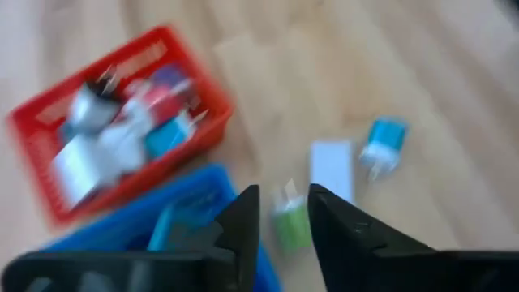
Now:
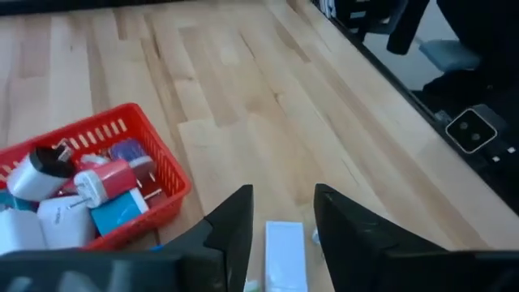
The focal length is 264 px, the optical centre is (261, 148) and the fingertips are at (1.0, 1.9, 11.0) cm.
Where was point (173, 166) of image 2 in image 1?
[212, 90]
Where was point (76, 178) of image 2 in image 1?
[125, 107]
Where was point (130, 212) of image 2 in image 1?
[181, 136]
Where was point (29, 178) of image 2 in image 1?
[86, 108]
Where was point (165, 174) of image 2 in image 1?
[208, 97]
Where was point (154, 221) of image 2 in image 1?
[201, 145]
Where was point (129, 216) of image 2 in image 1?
[180, 139]
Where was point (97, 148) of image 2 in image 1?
[143, 73]
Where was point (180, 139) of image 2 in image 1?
[220, 60]
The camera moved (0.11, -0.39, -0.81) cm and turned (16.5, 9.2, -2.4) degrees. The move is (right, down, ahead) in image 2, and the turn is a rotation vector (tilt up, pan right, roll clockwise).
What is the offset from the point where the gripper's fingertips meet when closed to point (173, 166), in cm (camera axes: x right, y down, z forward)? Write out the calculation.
Match in image 1: (212, 90)
Lens distortion: small
Without the rotation = (212, 90) rotated by (-16.5, -9.2, 2.4) degrees = (169, 163)
Parallax in x = 169 − 173 = -4 px, too small to triangulate
Depth ≈ 21.5 cm
Right of the camera = (x − centre x) × depth ÷ focal length = (173 − 261) × 21.5 ÷ 264 = -7.2 cm
Down from the camera = (y − centre y) × depth ÷ focal length = (166 − 148) × 21.5 ÷ 264 = 1.5 cm
Offset = (right, down, depth) − fingertips = (-7.2, 1.5, 21.5) − (1.0, 1.9, 11.0) = (-8.2, -0.4, 10.5) cm
Between the fingers? no
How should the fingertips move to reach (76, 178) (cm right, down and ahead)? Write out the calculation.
Match in image 1: (125, 107)
Lens distortion: small
Without the rotation = (125, 107) rotated by (-16.5, -9.2, 2.4) degrees = (67, 176)
Parallax in x = 67 − 76 = -9 px, too small to triangulate
Depth ≈ 20.3 cm
Right of the camera ≈ -14.5 cm
Down from the camera ≈ 2.3 cm
Offset = (right, down, depth) − fingertips = (-14.5, 2.3, 20.3) − (1.0, 1.9, 11.0) = (-15.5, 0.4, 9.3) cm
Between the fingers? no
